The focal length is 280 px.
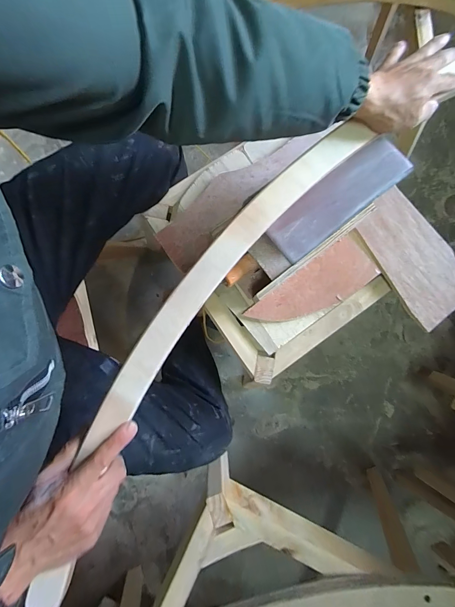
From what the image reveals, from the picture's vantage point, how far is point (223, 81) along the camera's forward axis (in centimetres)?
21.0

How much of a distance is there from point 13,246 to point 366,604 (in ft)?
2.349

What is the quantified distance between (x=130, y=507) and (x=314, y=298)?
88.9 centimetres

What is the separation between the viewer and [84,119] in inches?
8.54

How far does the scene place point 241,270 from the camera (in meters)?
0.465

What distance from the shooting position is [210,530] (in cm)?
56.4

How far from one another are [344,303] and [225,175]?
1.175 feet

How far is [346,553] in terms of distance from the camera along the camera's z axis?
0.539m

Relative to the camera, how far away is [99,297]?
0.969 metres

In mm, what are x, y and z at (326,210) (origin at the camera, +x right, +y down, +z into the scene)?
(135, -128, 355)

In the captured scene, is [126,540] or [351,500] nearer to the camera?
[351,500]

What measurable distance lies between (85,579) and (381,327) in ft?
3.915

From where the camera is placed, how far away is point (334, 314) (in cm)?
55.6

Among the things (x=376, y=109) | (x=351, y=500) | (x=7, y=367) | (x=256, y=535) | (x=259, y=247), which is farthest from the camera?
(x=351, y=500)

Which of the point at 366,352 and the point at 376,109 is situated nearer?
the point at 376,109

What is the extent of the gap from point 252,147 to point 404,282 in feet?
1.390

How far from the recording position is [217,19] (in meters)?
0.193

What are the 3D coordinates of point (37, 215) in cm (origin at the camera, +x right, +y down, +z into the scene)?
(-28.0, -13.8, 43.1)

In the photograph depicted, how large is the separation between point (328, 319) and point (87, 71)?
0.518 m

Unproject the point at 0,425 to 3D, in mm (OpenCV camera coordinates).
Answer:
(-112, 59, 159)

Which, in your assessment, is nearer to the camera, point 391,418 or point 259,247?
point 259,247

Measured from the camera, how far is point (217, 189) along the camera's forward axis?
0.551 metres

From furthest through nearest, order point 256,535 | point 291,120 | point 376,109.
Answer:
point 256,535 > point 376,109 > point 291,120
